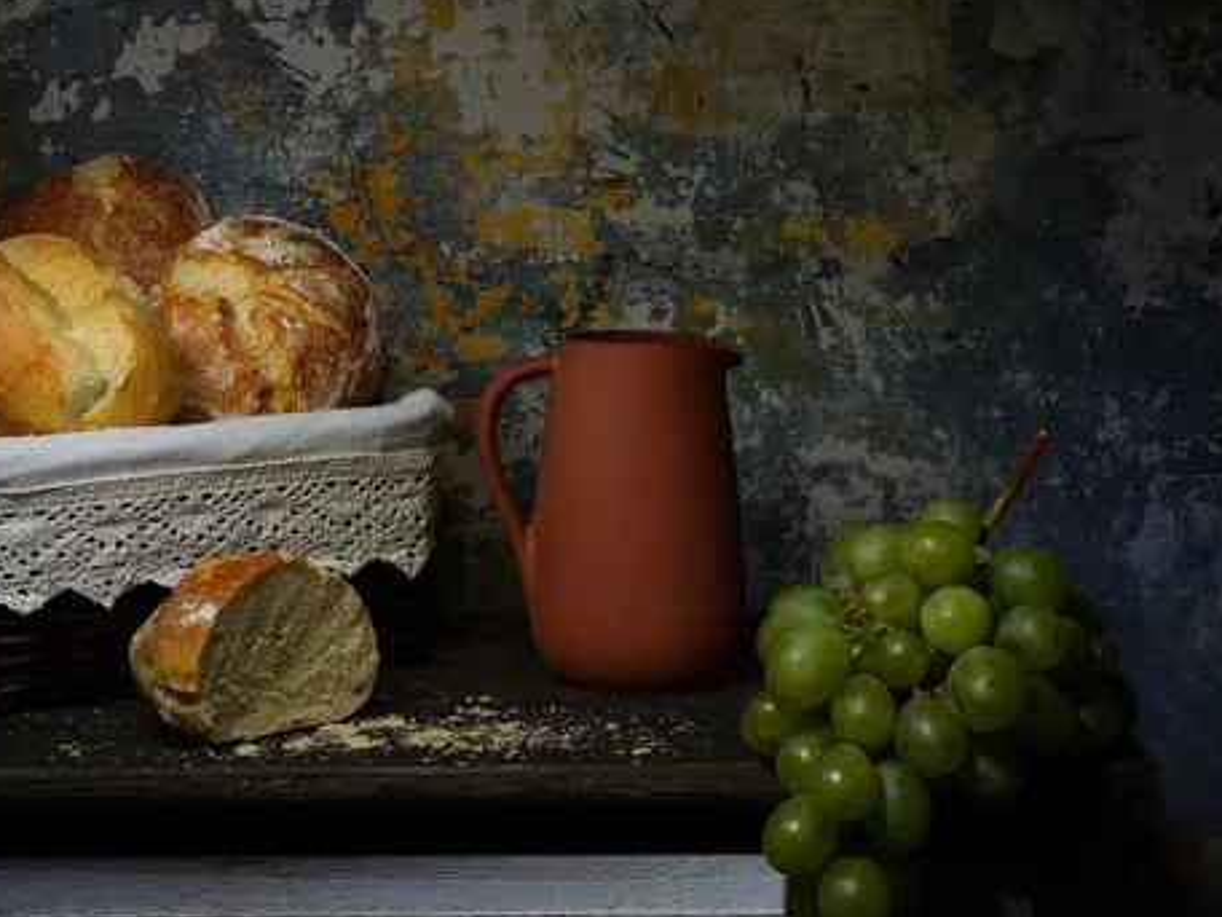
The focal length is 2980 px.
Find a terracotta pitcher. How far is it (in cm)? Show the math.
Position in the image: (628, 510)
Edges: (615, 331), (639, 687)
Span in the image = √((639 − 615)² + (687 − 331)²) = 357 px
Real span ≈ 12.3 cm
Depth = focal length × real span / span in the image = 2980 × 12.3 / 357 = 102.7 cm
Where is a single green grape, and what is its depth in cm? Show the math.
Position in the image: (899, 808)
Edges: (896, 760), (901, 851)
Span in the image = √((901 − 896)² + (851 − 760)²) = 91 px
Real span ≈ 2.8 cm
Depth = focal length × real span / span in the image = 2980 × 2.8 / 91 = 91.7 cm
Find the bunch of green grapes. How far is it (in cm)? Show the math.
Position in the image: (917, 698)
Edges: (778, 870), (1041, 553)
Span in the image = √((1041 − 778)² + (870 − 553)²) = 412 px
Real span ≈ 13.0 cm
Depth = focal length × real span / span in the image = 2980 × 13.0 / 412 = 94.0 cm
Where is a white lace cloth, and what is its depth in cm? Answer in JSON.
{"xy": [97, 500], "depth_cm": 98.8}
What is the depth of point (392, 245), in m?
1.155
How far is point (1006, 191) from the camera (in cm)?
115.3
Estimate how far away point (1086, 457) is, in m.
1.166
